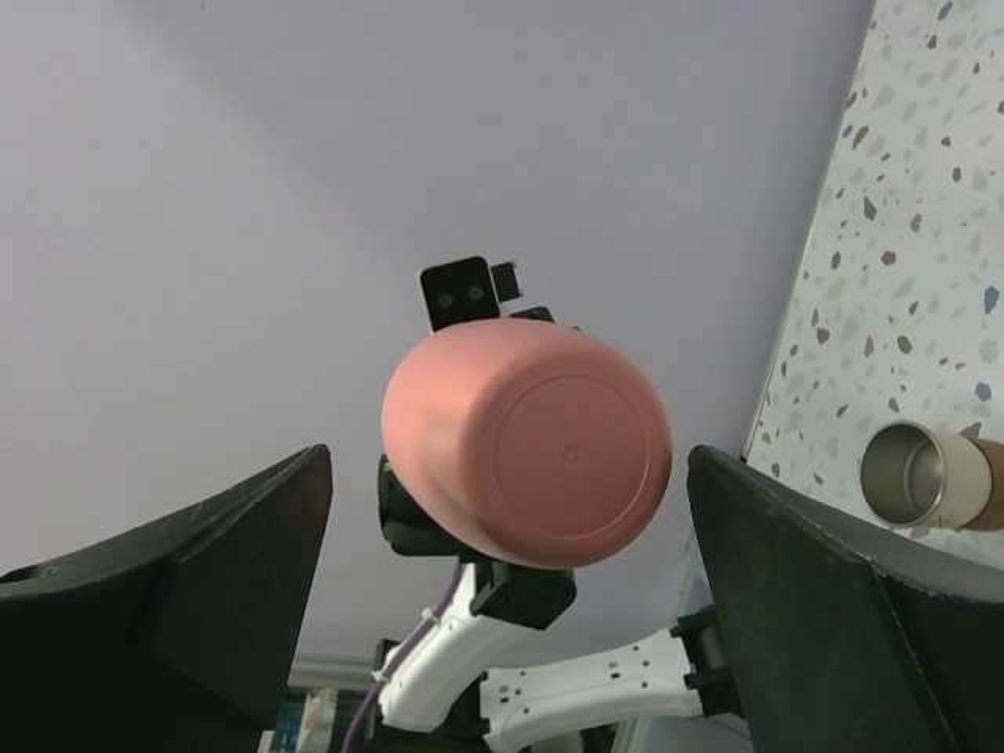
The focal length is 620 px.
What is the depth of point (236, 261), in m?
0.68
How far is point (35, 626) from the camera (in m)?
0.06
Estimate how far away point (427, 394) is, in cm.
16.0
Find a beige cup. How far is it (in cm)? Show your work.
Pixel: (926, 479)
Opposite edges: (930, 526), (934, 432)
Apparent span = sqrt((934 - 930)^2 + (526 - 432)^2) = 94 px
True span: about 6.5 cm
Distance from the camera = focal length * true span / apparent span = 620 * 6.5 / 94 = 42.9 cm
